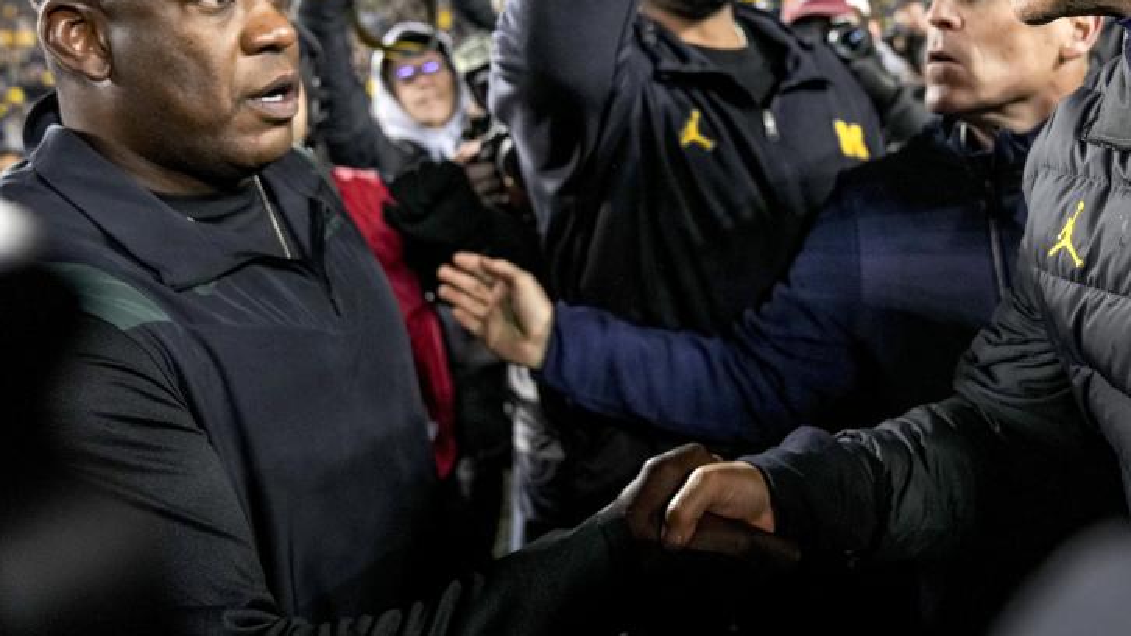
depth to the jacket sleeve cuff at pixel 806,488 (centimeters): 106.0
